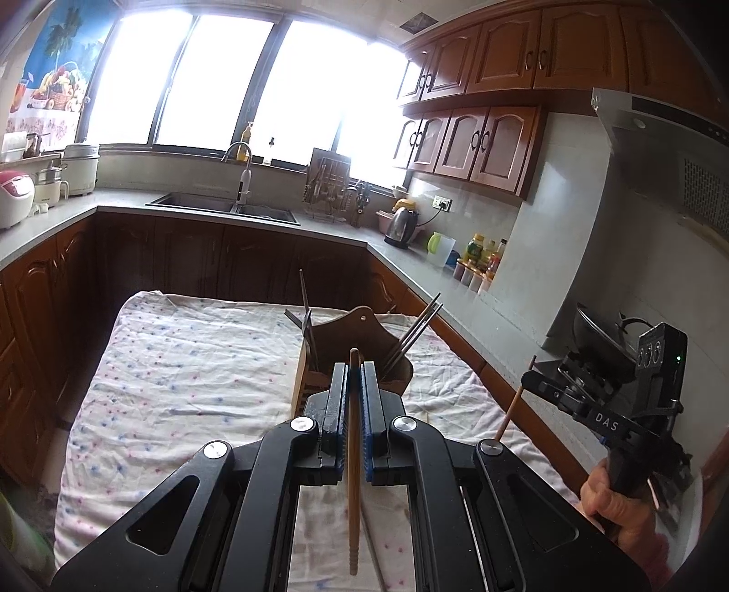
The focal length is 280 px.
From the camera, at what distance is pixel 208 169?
147.2cm

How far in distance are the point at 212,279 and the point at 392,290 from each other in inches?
33.87

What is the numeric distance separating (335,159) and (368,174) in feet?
1.44

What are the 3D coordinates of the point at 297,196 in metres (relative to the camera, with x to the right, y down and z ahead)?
(-0.345, -0.659, 1.718)

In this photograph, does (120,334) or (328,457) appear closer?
(328,457)

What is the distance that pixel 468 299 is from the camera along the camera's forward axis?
3.421ft

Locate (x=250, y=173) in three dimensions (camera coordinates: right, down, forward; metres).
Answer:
(-0.588, -0.736, 1.461)

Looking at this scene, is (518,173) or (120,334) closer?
(120,334)

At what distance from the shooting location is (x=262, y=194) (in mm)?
1638

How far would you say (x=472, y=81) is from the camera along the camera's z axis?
0.93 m

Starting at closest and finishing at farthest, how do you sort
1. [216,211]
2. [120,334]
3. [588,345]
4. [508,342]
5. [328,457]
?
[328,457] → [120,334] → [588,345] → [508,342] → [216,211]

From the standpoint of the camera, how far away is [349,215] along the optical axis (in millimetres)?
1743

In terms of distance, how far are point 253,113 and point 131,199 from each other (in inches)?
39.20

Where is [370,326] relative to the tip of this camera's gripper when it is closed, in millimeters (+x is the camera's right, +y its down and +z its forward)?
(28, 4, 262)

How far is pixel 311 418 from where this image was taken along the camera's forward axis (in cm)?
8.3

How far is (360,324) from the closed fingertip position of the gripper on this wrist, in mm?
259

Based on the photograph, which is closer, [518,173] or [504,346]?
[504,346]

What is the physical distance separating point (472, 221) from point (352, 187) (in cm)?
73.6

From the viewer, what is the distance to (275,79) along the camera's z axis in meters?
1.46

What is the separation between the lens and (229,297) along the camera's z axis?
1339 millimetres

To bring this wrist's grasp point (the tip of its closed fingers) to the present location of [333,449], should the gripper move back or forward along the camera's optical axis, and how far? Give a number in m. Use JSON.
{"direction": "back", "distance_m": 0.055}

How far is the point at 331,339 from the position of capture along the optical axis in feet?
1.26

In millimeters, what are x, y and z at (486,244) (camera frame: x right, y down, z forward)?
(725, -288, 1357)

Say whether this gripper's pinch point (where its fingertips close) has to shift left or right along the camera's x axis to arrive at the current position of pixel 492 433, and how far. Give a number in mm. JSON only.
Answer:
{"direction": "right", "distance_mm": 278}

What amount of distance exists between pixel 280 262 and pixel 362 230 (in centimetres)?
60.7

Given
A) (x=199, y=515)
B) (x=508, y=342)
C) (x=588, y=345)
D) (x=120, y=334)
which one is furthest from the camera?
(x=508, y=342)

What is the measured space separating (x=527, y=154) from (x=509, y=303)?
0.60 metres
